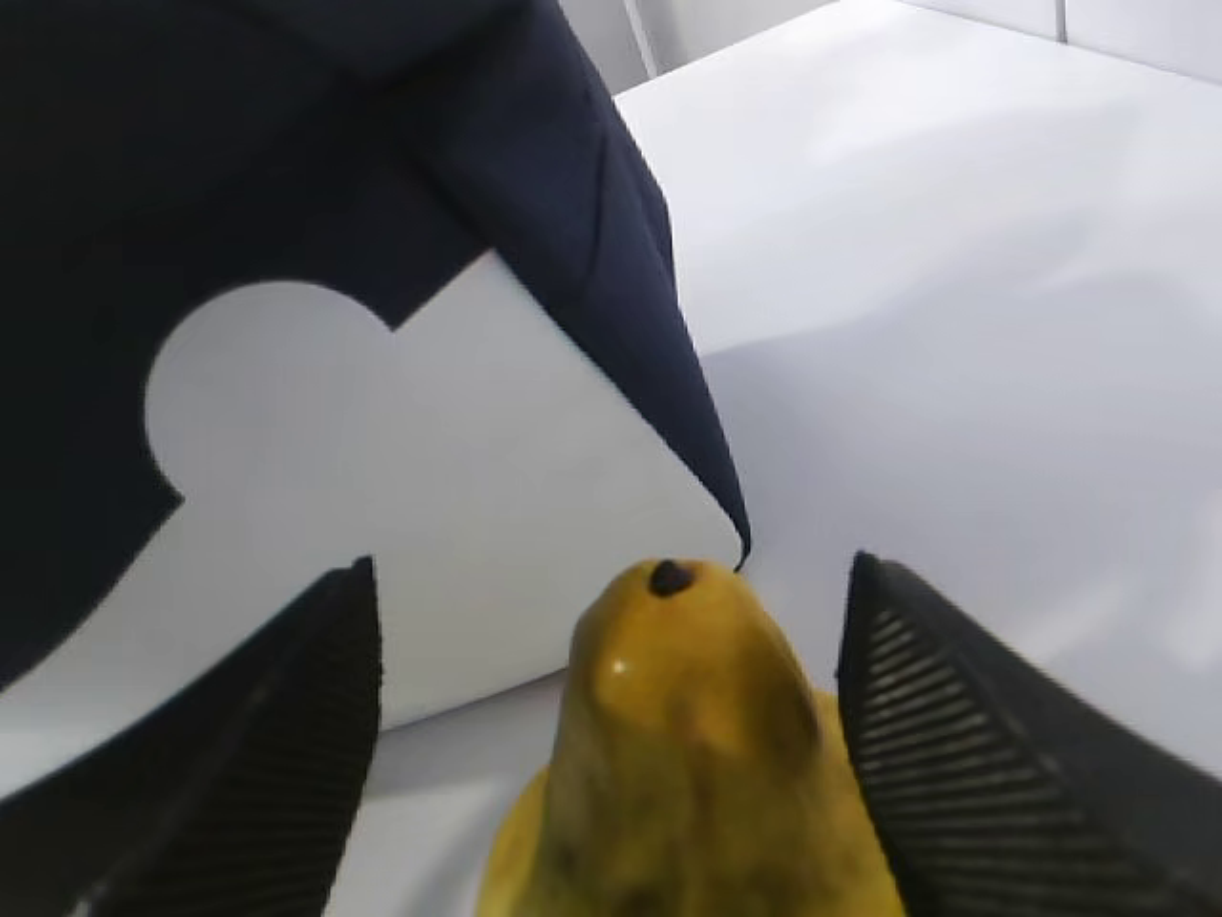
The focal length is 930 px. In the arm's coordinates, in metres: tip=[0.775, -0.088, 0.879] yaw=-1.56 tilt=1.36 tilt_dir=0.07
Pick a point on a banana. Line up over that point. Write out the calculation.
Banana: at (697, 793)
Where the gripper would land: (725, 914)
Error right in the image ≈ 0.008 m (measured in the arm's xy plane; from this camera angle, the point appears left of the landing spot)
Error up in the image ≈ -0.022 m (measured in the arm's xy plane; from this camera angle, the point appears above the landing spot)
Image right, in the arm's axes = (cos(yaw), sin(yaw)) = (cos(-1.56), sin(-1.56)) = (0.011, -1.000)
Image up, in the arm's axes = (-sin(yaw), cos(yaw)) = (1.000, 0.011)
Move = error right · image right + error up · image up = 0.008 · (0.011, -1.000) + (-0.022) · (1.000, 0.011) = (-0.022, -0.008) m
Goal = tip + move = (0.775, -0.088) + (-0.022, -0.008) = (0.753, -0.096) m
Length of the move = √((-0.022)² + (-0.008)²) = 0.023 m
Already lined up (within 0.02 m)? 0.023 ≥ 0.02, so no
